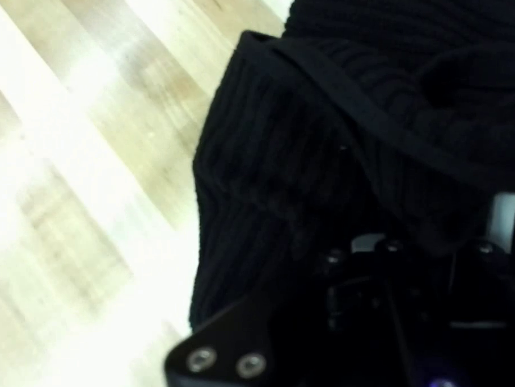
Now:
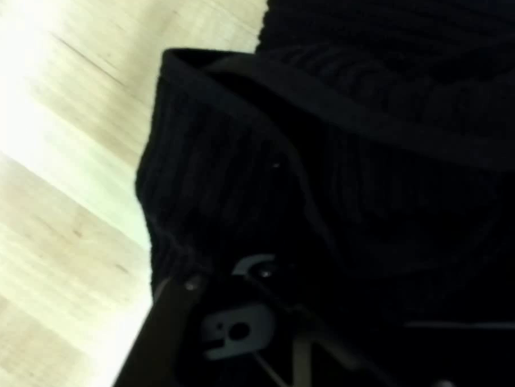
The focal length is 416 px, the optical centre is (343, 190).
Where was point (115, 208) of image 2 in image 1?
out of view
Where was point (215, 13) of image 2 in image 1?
out of view
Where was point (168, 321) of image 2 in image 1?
on the gripper
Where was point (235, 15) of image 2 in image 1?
out of view
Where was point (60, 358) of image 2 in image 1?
out of view
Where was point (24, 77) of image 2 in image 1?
out of view
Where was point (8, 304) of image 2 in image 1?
out of view
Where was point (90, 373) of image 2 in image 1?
out of view
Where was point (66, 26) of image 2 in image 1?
out of view
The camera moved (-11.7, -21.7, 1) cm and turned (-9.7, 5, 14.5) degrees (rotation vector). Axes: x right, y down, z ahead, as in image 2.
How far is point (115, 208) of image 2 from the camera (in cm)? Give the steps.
Same point in image 1: out of view, so can't triangulate
Depth by eye ≈ 17.8 cm
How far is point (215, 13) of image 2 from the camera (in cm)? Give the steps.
Same point in image 1: out of view, so can't triangulate
Depth by eye ≈ 17.5 cm
